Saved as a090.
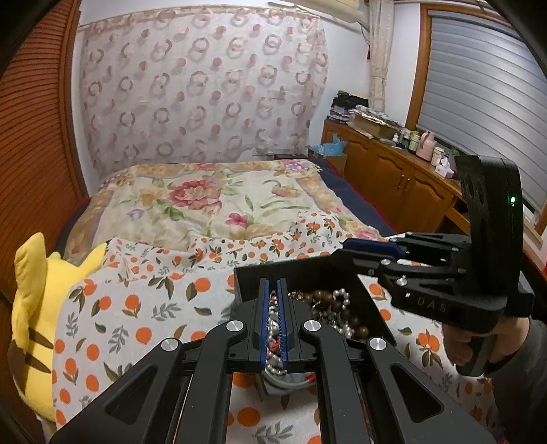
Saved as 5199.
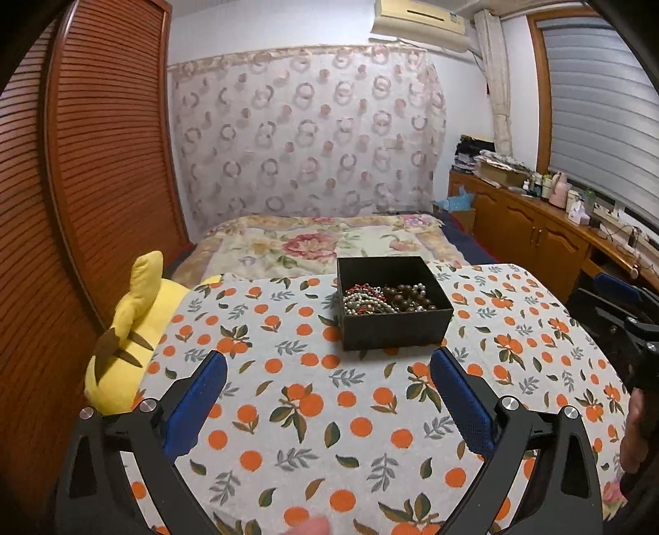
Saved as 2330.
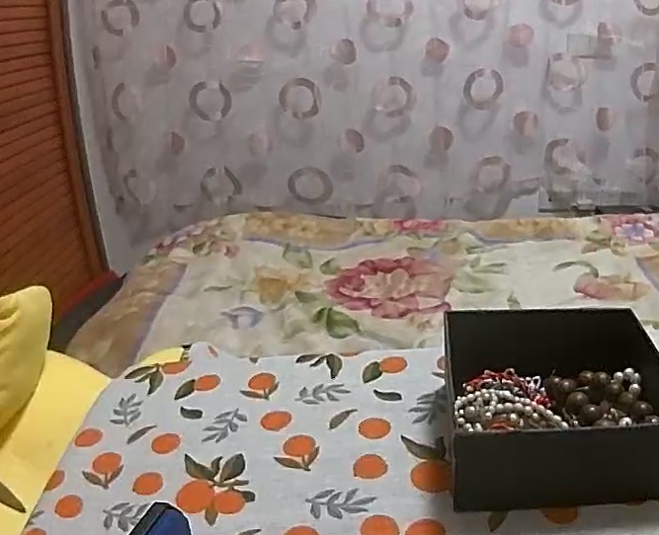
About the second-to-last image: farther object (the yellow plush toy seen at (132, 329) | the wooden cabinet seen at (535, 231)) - The wooden cabinet
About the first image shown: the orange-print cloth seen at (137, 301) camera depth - 0.210 meters
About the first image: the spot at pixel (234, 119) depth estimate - 1.691 meters
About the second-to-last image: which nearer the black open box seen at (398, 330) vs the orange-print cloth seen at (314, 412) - The orange-print cloth
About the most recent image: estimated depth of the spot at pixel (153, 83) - 2.112 meters
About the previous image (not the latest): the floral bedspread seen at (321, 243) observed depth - 1.209 meters
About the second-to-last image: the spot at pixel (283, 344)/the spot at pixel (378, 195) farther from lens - The spot at pixel (378, 195)
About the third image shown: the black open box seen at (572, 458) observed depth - 0.274 meters
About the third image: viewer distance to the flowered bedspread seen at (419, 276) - 1.257 meters
